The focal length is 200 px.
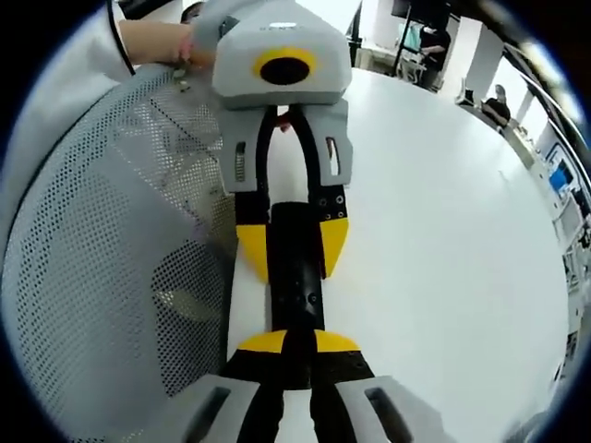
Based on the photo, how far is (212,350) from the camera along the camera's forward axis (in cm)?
14.0

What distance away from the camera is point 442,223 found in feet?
0.610

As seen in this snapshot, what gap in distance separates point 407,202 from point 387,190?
0.028 metres

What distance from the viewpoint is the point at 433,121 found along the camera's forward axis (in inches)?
12.44

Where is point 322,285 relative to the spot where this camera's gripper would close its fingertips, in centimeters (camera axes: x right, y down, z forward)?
(1.0, -1.5, 2.8)

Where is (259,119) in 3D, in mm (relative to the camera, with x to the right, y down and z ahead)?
(-24, -77, 109)

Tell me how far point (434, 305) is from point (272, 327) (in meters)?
0.151

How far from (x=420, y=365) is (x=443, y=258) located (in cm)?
11.4

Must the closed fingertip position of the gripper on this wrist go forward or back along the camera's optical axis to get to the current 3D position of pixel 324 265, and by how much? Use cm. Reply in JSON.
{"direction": "forward", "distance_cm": 2.0}

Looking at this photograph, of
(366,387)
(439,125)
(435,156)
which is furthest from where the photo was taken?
(439,125)

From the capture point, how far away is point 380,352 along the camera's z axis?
5.09 inches

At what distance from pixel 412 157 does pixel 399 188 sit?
85 mm

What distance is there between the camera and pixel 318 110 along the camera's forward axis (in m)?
0.109

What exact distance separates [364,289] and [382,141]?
22.1cm

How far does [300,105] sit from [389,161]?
0.557 feet

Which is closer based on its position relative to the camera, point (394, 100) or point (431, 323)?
point (431, 323)

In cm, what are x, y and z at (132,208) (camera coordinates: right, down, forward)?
(-14.7, -2.6, 12.7)

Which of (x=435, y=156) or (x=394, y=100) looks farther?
(x=394, y=100)

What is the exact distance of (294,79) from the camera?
0.069 metres

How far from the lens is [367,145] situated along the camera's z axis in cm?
23.9

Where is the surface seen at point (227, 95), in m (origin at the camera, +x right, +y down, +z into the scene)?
(-0.039, -0.079, 0.082)

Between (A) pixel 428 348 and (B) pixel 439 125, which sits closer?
(A) pixel 428 348

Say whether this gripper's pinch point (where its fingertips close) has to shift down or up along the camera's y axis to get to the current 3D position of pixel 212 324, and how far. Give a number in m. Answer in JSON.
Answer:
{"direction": "down", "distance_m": 0.024}

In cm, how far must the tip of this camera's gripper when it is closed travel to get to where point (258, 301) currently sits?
4.6

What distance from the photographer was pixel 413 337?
133 mm

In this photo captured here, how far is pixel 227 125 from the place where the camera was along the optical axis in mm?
109

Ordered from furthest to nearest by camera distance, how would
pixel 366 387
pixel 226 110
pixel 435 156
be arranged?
pixel 435 156, pixel 226 110, pixel 366 387
